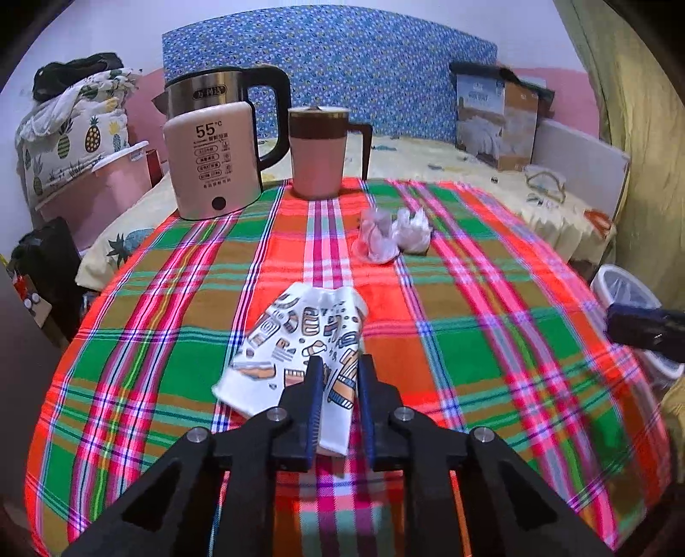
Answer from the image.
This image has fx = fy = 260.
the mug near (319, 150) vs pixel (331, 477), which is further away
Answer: The mug near (319, 150).
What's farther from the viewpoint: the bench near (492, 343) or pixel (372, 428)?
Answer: The bench near (492, 343).
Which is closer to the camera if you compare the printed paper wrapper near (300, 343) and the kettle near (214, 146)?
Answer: The printed paper wrapper.
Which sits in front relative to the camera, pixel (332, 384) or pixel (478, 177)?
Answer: Pixel (332, 384).
